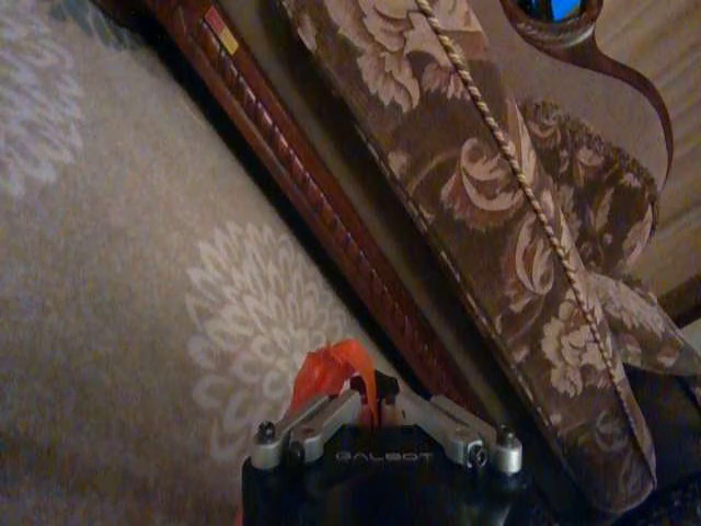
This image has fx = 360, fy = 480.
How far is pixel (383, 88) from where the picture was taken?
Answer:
about 1.7 feet
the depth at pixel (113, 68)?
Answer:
about 1.8 feet
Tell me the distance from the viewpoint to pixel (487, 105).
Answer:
about 1.8 feet
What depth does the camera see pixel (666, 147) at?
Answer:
about 5.0 feet
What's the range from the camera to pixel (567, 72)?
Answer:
about 4.7 feet
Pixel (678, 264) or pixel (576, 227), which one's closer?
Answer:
pixel (576, 227)
